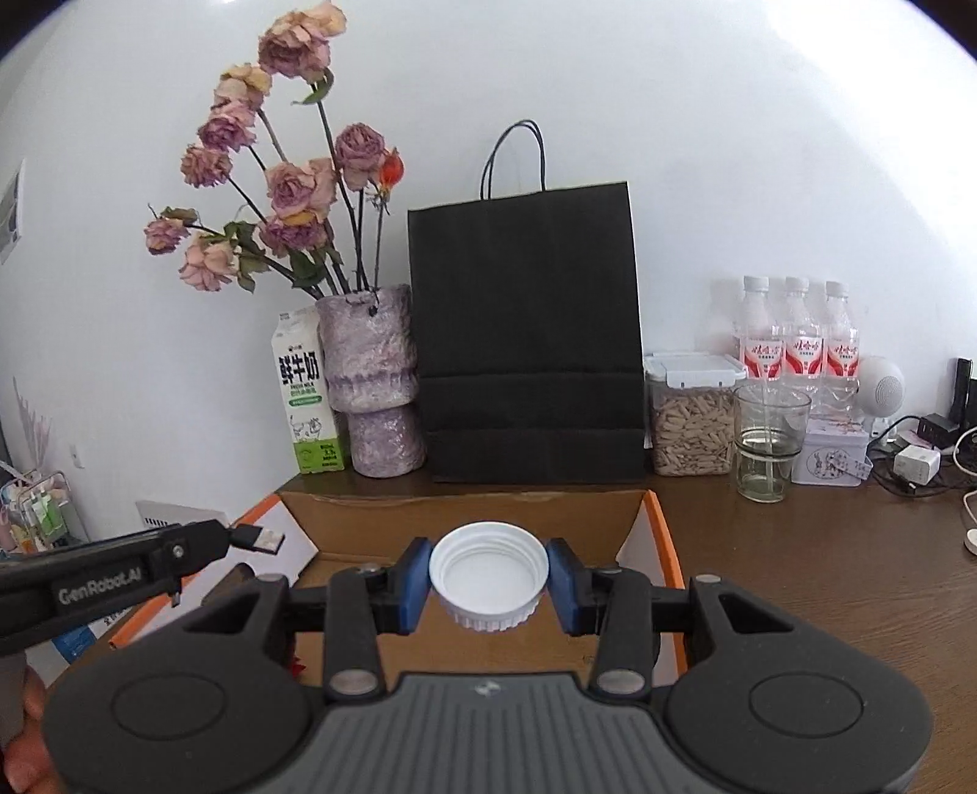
Teleop here, how wide is the white bottle cap @ (487, 575) so I can set the jaws (m)?
0.032

How far apart are the milk carton @ (309, 404) and the black paper bag @ (529, 330) in real space, point to point (m)?
0.325

checking depth order, the white bottle cap @ (487, 575) or the brown table @ (794, 562) nearer the camera?
white bottle cap

Need the closer of the black paper bag @ (529, 330) and the flat usb plug @ (260, 539) to the camera.
flat usb plug

In three-dimensional space, how far apart are the white bottle cap @ (487, 575) and the brown table @ (794, 562) (m)?
0.328

